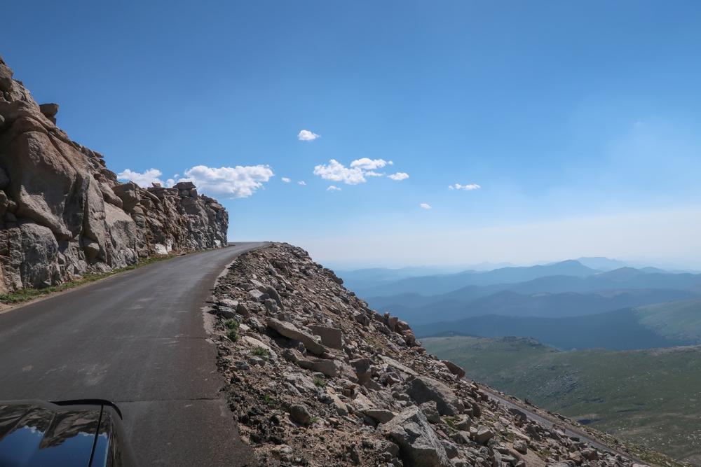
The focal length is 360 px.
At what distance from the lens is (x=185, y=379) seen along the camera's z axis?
755cm

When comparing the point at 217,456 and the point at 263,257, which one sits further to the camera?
the point at 263,257

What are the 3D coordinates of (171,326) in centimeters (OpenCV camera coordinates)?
(-560, 291, 1112)

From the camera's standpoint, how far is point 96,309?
13.4 m

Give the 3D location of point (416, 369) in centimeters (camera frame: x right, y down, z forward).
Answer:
(374, 775, 2030)

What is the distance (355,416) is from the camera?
815 cm

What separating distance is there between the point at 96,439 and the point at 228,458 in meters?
2.38

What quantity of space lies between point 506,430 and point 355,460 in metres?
12.8

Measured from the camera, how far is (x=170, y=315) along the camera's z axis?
12.4 m

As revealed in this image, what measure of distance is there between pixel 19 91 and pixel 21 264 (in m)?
10.6

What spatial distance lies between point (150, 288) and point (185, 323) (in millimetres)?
7267

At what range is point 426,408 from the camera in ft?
36.9

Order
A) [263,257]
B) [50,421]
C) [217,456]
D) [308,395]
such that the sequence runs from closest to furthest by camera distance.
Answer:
1. [50,421]
2. [217,456]
3. [308,395]
4. [263,257]

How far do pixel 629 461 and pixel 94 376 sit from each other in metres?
30.8

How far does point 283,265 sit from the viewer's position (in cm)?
2952

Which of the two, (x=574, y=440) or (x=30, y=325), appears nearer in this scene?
(x=30, y=325)

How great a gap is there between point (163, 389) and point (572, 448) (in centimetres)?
2163

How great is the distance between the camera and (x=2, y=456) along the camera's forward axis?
2.72 meters

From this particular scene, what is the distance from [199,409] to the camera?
640 centimetres

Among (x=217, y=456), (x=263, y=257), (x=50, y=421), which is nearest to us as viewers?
(x=50, y=421)

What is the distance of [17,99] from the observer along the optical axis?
18.3 m

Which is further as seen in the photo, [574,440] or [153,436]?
[574,440]

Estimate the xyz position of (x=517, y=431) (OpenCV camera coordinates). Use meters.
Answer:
(7.98, 9.46, 16.98)
